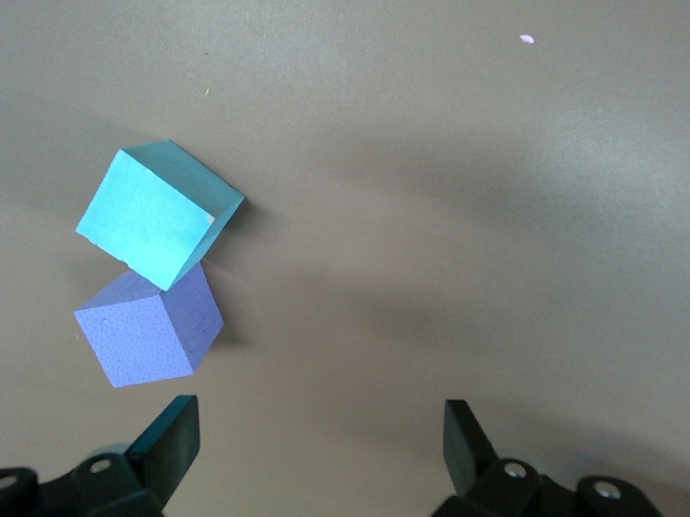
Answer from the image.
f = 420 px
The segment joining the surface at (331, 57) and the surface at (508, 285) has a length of 20 cm.
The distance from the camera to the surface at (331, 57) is 25 cm.
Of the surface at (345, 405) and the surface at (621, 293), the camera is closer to the surface at (621, 293).
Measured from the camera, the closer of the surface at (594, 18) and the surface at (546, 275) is the surface at (594, 18).
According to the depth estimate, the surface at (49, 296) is 32 cm from the camera.
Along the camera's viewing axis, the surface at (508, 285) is 30 cm out.
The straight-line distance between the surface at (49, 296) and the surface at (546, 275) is 38 cm.
